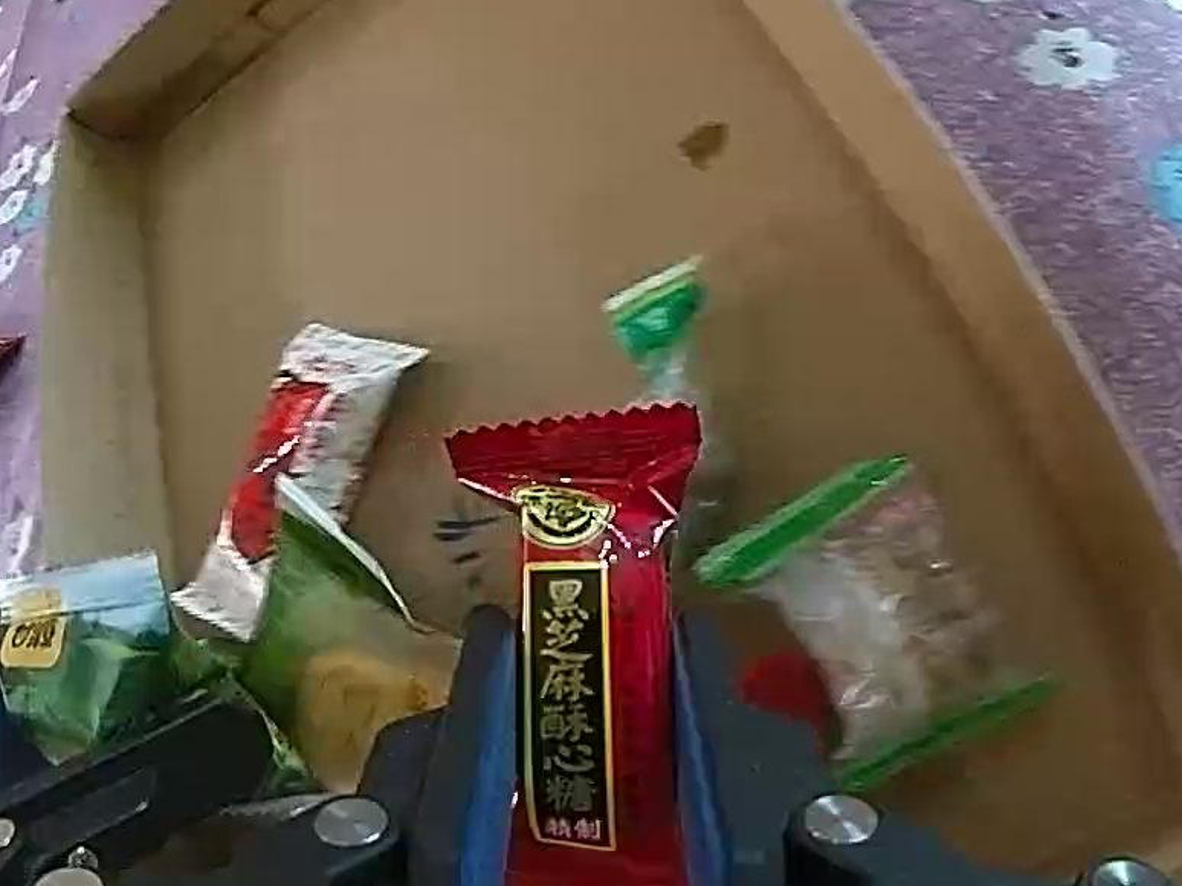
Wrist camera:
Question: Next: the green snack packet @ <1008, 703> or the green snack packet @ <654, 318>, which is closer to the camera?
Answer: Closer: the green snack packet @ <1008, 703>

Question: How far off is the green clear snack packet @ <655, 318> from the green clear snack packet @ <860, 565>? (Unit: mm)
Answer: It comes to 58 millimeters.

